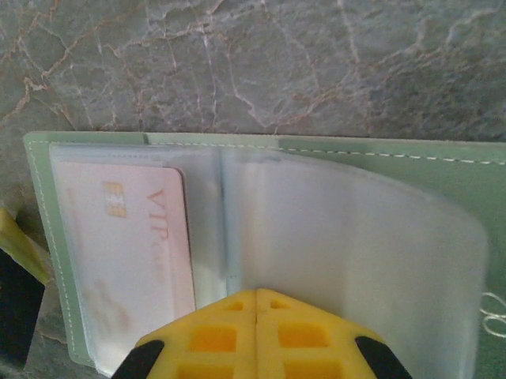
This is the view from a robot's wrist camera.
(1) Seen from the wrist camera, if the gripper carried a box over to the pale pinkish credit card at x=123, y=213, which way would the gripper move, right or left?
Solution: left
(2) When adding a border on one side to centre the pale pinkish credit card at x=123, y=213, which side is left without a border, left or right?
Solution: right
